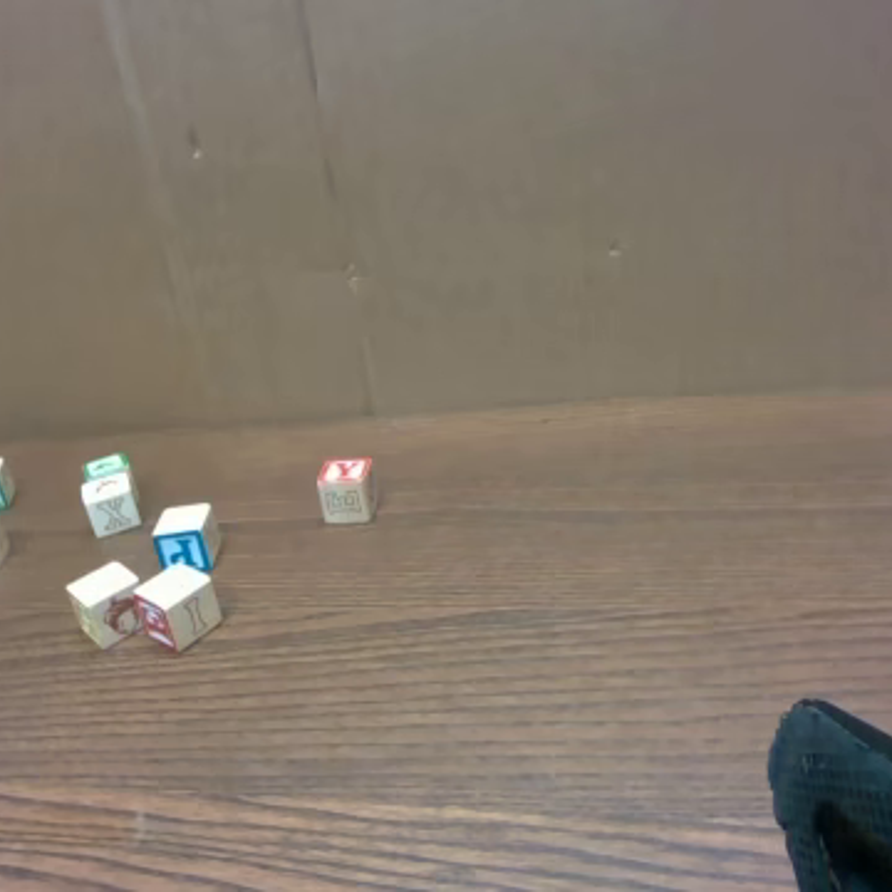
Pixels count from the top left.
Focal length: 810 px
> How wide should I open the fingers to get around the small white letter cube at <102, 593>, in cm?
roughly 3.3 centimetres
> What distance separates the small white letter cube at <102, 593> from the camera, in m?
Close to 0.425 metres.
